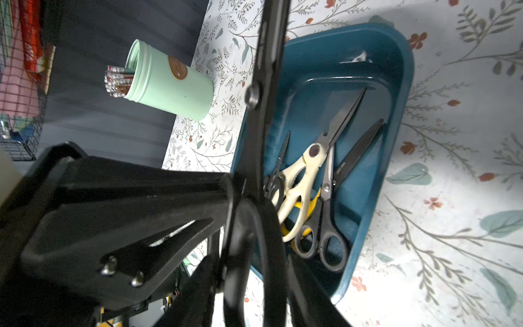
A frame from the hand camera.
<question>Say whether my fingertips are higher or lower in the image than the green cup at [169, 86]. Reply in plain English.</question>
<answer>In the image, the fingertips appear lower than the green cup at [169, 86].</answer>
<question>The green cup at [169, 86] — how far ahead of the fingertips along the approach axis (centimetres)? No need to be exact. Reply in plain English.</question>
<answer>Along where the gripper points, the separation between its tips and the green cup at [169, 86] is 32 centimetres.</answer>
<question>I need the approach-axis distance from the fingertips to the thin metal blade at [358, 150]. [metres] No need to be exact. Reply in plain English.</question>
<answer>Measured along the approach axis, the fingertips are short of the thin metal blade at [358, 150] by 0.12 metres.</answer>
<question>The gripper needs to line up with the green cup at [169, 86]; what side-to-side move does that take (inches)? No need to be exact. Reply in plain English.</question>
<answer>The left/right displacement of the green cup at [169, 86] relative to the tool tip is 7 inches left.</answer>
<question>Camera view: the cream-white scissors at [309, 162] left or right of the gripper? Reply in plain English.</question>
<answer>For alignment with the cream-white scissors at [309, 162], the direction of travel is right.</answer>
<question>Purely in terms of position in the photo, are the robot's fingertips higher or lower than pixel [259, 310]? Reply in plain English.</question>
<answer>In the photo, the robot's fingertips appear higher than pixel [259, 310].</answer>
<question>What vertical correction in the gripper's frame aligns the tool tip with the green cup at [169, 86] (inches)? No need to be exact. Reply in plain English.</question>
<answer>For the arm to point straight at the green cup at [169, 86], its up/down shift in the gripper's own frame is 2 inches up.</answer>
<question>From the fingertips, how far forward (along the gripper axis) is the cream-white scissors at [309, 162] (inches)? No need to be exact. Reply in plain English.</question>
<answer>Counting only the direction the gripper points, the cream-white scissors at [309, 162] is ahead of the jaw tips by 6 inches.</answer>
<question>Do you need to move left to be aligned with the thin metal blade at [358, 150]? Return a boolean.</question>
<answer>False</answer>
